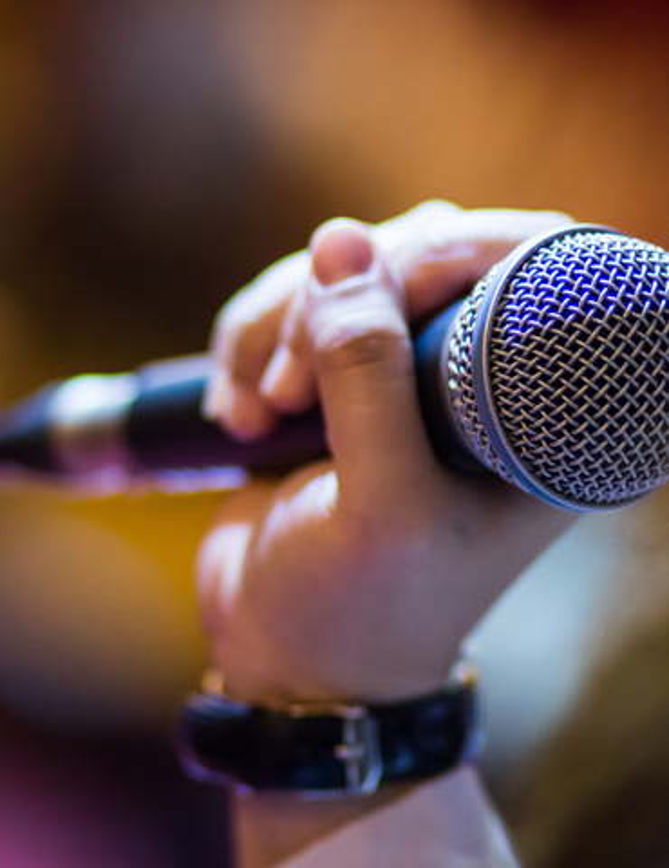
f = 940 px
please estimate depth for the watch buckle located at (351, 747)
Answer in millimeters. 177
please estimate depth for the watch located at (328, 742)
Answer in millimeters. 178
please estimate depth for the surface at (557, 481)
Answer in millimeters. 135
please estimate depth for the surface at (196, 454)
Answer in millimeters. 216
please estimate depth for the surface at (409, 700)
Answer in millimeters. 184
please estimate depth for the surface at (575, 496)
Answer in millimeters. 136
